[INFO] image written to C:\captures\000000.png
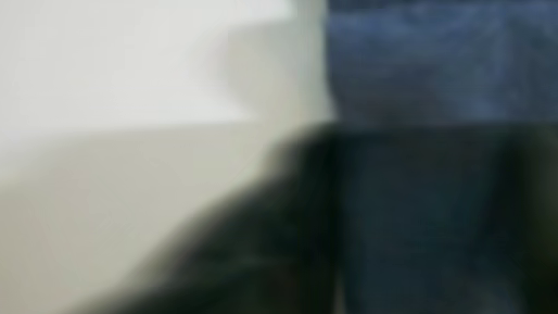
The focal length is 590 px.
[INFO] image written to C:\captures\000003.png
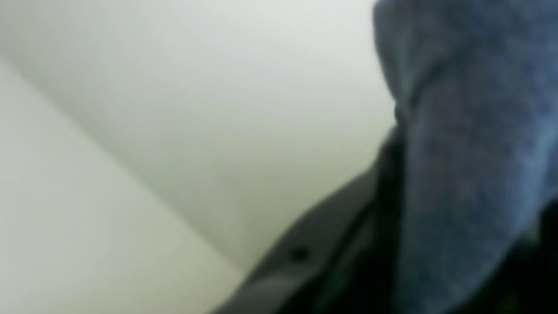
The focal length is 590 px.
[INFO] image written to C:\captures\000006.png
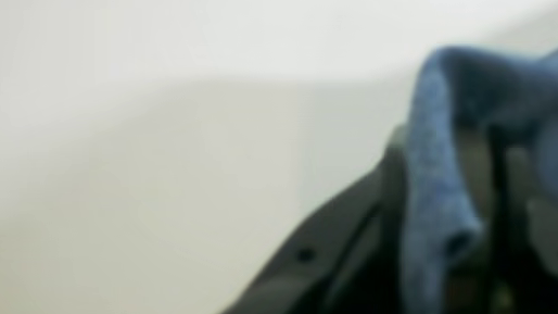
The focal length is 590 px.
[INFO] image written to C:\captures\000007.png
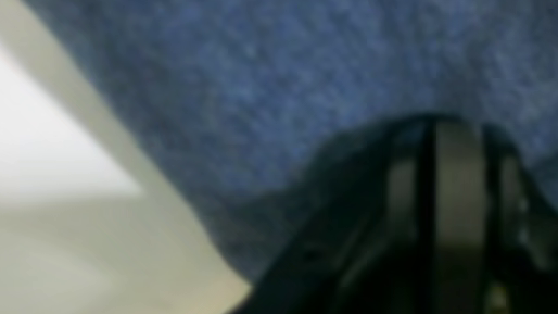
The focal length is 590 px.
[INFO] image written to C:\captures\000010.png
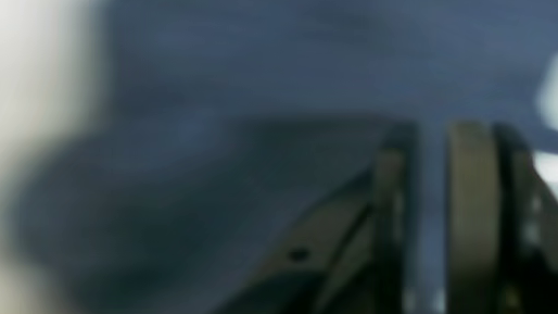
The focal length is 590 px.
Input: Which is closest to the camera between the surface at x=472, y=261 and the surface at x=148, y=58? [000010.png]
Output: the surface at x=472, y=261
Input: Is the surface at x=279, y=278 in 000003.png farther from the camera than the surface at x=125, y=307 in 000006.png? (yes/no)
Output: no
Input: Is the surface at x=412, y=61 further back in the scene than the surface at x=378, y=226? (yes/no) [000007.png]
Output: yes
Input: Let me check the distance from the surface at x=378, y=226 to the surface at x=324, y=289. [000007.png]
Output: 16 millimeters
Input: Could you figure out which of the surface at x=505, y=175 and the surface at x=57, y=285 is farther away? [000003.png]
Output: the surface at x=57, y=285
